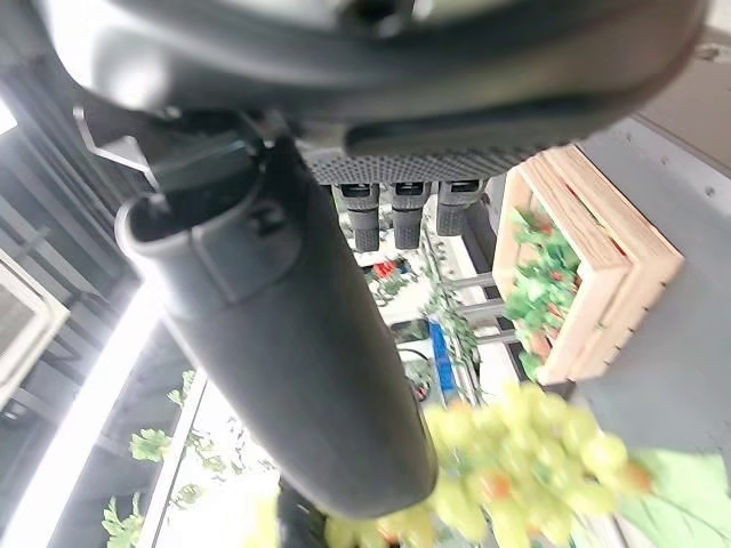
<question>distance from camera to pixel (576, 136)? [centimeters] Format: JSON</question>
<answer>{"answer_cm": 5.2}</answer>
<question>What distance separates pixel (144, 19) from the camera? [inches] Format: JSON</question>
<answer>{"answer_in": 1.5}</answer>
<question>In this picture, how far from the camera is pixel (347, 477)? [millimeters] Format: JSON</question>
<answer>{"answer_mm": 74}</answer>
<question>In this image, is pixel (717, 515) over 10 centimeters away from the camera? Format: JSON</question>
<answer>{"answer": true}</answer>
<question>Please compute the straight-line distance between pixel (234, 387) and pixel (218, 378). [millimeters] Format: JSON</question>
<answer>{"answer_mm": 3}</answer>
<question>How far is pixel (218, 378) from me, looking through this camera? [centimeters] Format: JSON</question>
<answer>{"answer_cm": 6.1}</answer>
